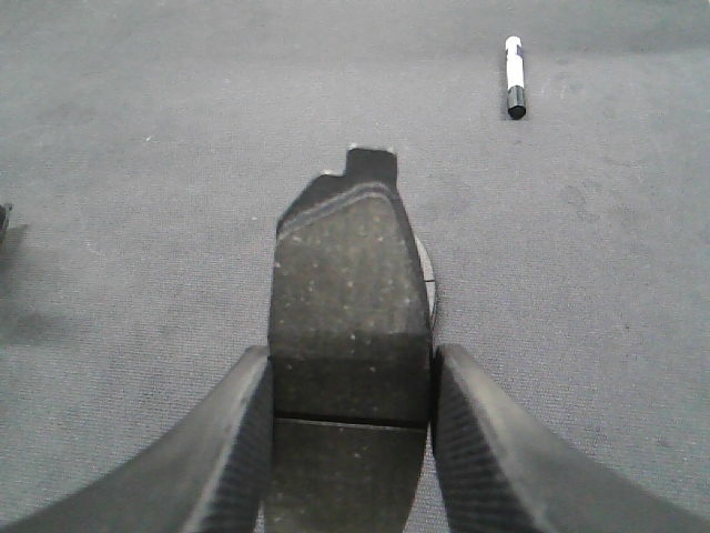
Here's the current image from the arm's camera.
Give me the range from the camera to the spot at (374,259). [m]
The depth is 0.119 meters.
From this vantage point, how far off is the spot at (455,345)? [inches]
About 5.2 inches from the camera.
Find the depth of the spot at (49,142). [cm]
Depth: 58.6 centimeters.
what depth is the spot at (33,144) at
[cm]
Approximately 58.5 centimeters.
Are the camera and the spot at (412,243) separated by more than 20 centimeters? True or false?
False
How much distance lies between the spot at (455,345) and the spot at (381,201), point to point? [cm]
Estimated: 3.9 centimeters.
